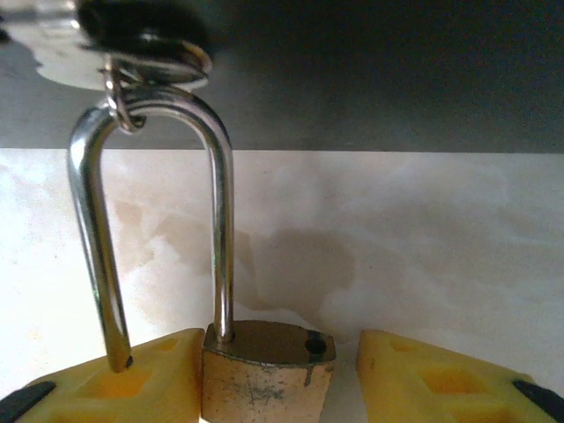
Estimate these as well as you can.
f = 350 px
To push the key at (48, 57) off the nearer of the photo's left and right edges, which side of it do I poke, left or right? -> Right.
Rebuilding this photo as paper cutout layers, should the small brass padlock at (263, 380) be placed in front of the silvery shackle at (154, 106)? -> No.
In pixel coordinates, is x of the small brass padlock at (263, 380) minus x of the key at (48, 57) positive or negative? -> Positive.
For someone facing the camera, would it be right to tell them the small brass padlock at (263, 380) is on their left compared to the silvery shackle at (154, 106)? -> Yes.
If a radar at the camera scanned the scene, which of the key at (48, 57) or the small brass padlock at (263, 380) would give the shorter echo delay? -> The key.
